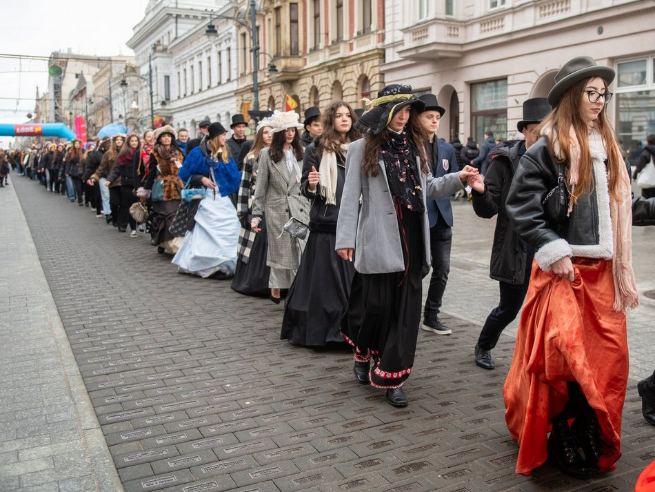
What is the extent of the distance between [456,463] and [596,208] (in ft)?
4.56

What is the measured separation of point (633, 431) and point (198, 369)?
2.85 m

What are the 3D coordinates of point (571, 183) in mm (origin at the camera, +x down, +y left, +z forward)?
(-285, -1119, 3395)

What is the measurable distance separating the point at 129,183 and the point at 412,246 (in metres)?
10.6

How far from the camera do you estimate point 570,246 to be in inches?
134

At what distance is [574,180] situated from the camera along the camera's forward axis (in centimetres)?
337

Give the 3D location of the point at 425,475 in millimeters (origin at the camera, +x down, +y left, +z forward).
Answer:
(1079, -463, 3482)

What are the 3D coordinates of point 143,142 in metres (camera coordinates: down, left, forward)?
(-1.88, 3.34, 13.42)

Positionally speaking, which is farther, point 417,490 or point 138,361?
point 138,361

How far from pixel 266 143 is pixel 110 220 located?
9.85 m

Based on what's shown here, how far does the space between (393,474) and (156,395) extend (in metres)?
1.82

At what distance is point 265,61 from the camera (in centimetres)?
4172

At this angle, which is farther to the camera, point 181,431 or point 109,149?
point 109,149

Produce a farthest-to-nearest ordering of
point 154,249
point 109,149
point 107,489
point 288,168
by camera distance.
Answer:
point 109,149 → point 154,249 → point 288,168 → point 107,489

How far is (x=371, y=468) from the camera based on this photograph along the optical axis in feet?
11.7

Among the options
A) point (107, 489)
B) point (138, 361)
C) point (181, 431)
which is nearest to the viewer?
point (107, 489)

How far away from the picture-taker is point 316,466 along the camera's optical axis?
3.59 m

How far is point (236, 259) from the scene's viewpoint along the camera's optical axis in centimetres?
895

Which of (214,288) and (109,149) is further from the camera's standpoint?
(109,149)

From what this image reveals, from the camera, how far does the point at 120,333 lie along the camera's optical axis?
20.6 ft

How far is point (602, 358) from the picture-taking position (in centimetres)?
337

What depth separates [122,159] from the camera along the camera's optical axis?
13898 mm

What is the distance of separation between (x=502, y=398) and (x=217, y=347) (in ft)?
7.64
